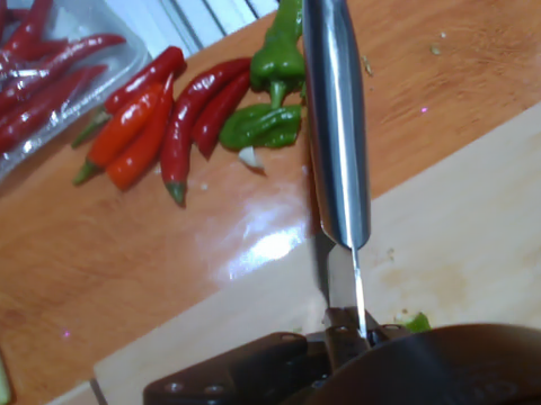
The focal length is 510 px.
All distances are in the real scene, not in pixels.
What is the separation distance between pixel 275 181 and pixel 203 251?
0.214ft

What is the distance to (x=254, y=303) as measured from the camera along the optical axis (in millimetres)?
300

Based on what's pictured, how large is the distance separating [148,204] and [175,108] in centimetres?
6.5

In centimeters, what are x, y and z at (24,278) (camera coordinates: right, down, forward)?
(-15.7, 4.9, 32.3)

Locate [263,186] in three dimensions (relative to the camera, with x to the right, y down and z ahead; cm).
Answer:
(-0.5, -1.1, 33.4)

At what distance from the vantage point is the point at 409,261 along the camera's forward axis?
305mm

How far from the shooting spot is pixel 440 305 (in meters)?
0.298

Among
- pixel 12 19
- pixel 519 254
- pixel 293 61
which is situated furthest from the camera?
pixel 12 19

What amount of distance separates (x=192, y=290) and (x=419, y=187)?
155mm

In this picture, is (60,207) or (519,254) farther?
(60,207)

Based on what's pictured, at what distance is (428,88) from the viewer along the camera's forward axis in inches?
13.60

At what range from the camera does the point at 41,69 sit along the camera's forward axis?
0.336m

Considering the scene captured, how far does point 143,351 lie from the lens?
29.4 centimetres

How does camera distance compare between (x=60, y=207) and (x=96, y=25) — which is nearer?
(x=60, y=207)

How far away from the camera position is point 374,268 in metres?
0.304

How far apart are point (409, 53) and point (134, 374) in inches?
10.68

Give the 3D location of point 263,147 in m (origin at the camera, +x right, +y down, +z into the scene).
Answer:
(-0.005, -0.037, 0.340)

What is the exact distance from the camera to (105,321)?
0.316 metres

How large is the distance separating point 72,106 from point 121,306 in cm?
13.6

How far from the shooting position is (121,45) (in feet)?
1.138

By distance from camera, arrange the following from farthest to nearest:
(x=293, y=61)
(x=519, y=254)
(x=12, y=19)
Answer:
1. (x=12, y=19)
2. (x=293, y=61)
3. (x=519, y=254)

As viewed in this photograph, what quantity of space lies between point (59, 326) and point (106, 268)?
0.045 metres
